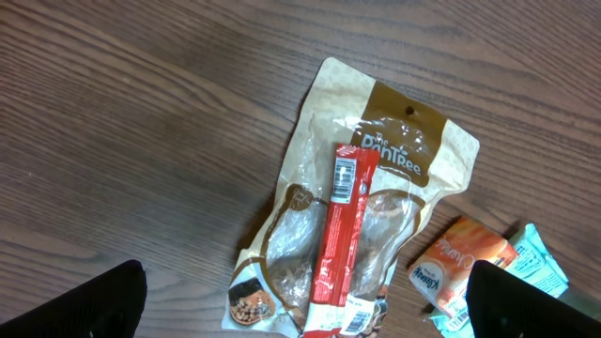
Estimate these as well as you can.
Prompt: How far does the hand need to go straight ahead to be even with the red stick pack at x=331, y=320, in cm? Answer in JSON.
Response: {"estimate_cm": 9.4}

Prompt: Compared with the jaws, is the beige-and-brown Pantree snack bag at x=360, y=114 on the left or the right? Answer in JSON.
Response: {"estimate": "right"}

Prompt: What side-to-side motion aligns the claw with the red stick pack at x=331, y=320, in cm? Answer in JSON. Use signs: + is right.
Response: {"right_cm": 2.4}

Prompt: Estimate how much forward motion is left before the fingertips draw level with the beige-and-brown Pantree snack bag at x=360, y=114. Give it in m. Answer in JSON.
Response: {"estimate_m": 0.155}

